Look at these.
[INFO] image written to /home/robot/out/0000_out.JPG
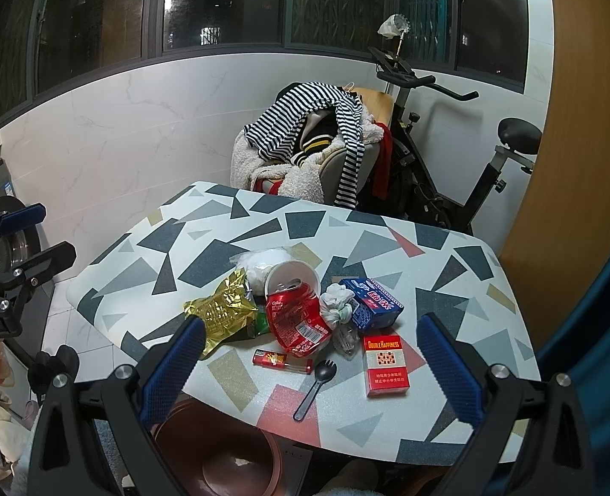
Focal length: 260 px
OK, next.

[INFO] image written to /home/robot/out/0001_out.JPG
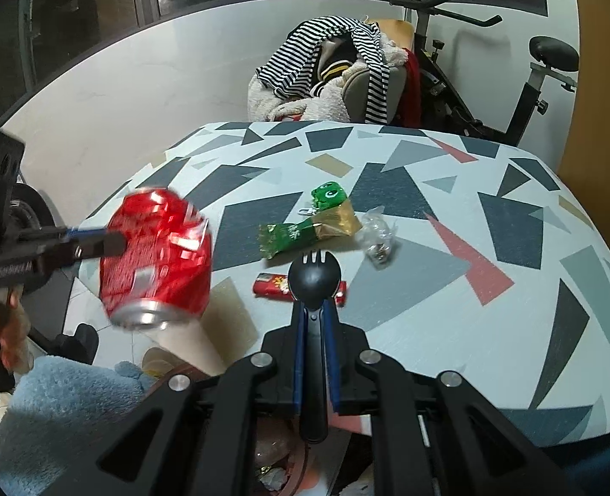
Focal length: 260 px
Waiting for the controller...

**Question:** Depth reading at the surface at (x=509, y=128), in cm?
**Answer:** 65.9

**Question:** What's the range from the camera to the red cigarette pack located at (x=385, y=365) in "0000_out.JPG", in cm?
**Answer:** 32.0

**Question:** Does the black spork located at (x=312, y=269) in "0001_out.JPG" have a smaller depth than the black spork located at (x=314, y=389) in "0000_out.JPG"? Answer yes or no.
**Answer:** yes

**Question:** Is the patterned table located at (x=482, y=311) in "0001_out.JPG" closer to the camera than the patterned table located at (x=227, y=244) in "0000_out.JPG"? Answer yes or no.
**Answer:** yes

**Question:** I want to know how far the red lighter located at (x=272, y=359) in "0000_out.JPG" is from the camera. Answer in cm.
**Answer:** 34.5

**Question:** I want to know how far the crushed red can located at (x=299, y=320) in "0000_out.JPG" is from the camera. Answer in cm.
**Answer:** 35.7

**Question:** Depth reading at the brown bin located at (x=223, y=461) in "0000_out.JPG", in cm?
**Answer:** 47.3

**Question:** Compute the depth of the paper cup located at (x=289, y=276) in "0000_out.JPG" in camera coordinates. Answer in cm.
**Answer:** 37.6

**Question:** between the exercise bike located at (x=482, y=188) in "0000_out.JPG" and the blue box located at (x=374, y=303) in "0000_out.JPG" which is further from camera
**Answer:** exercise bike

